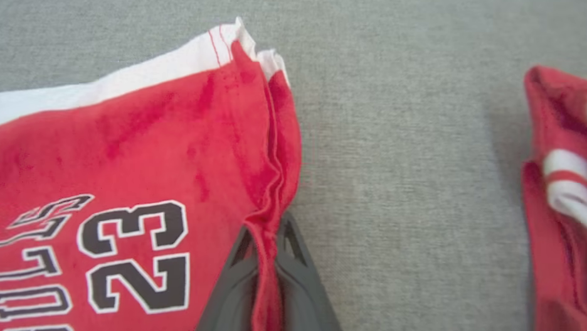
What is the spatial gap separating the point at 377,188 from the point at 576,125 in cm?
6.6

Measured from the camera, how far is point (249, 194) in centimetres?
10.9

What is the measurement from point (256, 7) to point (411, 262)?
150mm

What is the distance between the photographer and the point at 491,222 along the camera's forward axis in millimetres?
117

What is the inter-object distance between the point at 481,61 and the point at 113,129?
17.3 cm

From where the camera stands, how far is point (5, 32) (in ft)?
0.557

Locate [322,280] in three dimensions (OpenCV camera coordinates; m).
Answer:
(0.010, 0.040, 0.104)

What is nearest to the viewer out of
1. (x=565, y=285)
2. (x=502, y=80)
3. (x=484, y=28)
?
(x=565, y=285)

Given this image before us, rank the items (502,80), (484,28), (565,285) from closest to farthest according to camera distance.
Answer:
(565,285) < (502,80) < (484,28)

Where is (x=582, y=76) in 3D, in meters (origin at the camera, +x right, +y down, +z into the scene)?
(0.146, -0.045, 0.162)

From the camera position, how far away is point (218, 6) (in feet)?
0.577

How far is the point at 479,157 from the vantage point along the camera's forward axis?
130 mm

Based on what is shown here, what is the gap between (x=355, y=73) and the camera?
151 mm

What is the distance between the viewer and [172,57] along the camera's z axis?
145 mm

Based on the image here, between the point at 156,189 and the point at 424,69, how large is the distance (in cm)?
13.2

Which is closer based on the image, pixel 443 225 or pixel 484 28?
pixel 443 225

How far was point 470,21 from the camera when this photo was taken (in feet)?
0.577

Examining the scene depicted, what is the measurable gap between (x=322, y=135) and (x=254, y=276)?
0.073 m

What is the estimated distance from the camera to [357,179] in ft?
0.405

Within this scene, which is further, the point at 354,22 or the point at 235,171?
the point at 354,22

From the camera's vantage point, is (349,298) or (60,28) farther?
(60,28)

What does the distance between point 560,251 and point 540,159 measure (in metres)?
0.032

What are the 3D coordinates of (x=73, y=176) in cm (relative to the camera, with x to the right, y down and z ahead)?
(-8.8, 0.4, 11.8)
